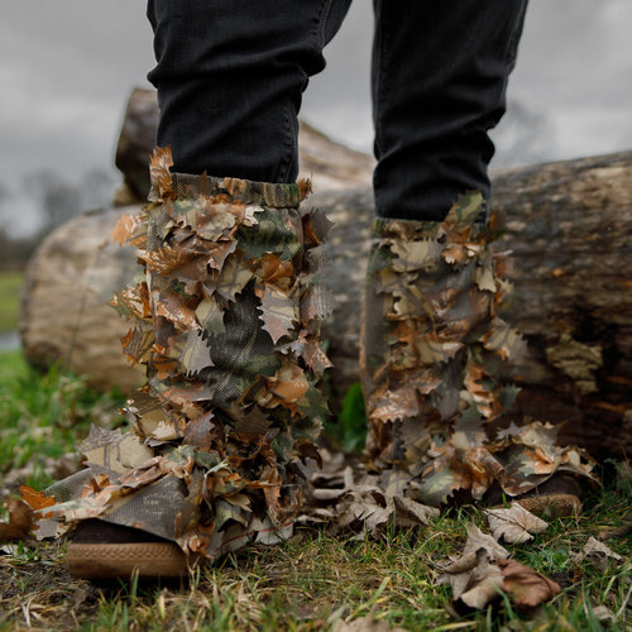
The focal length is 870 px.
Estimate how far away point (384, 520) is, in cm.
105.1
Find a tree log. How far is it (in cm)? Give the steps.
Position in the image: (541, 309)
Edge pixels: (25, 293), (627, 293)
Size in the image = 627 - 25 = 602 px
Physical size ~ 94.3 cm
Distance from the camera = focal length * physical size / size in the image = 870 * 94.3 / 602 = 136.3 cm
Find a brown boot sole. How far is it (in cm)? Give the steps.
Position in the image: (127, 560)
Edge pixels: (67, 560), (194, 560)
Size in the image = 194 - 67 = 127 px
Physical size ~ 13.0 cm
Distance from the camera = focal length * physical size / size in the image = 870 * 13.0 / 127 = 89.1 cm
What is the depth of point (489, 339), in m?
1.199
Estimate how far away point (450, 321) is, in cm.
116.6
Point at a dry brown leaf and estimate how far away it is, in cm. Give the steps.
Position in the image: (475, 569)
Edge pixels: (467, 604), (484, 534)
Size in the image = sqrt((484 - 467)**2 + (604 - 534)**2) = 72 px
Physical size ~ 7.6 cm
Distance from the camera = focal length * physical size / size in the image = 870 * 7.6 / 72 = 91.8 cm
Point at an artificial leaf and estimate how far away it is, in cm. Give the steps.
Position in the image: (114, 449)
Edge pixels: (81, 444), (151, 456)
Size in the image = sqrt((151 - 81)**2 + (456 - 444)**2) = 71 px
Physical size ~ 7.9 cm
Distance from the camera = focal length * physical size / size in the image = 870 * 7.9 / 71 = 96.8 cm
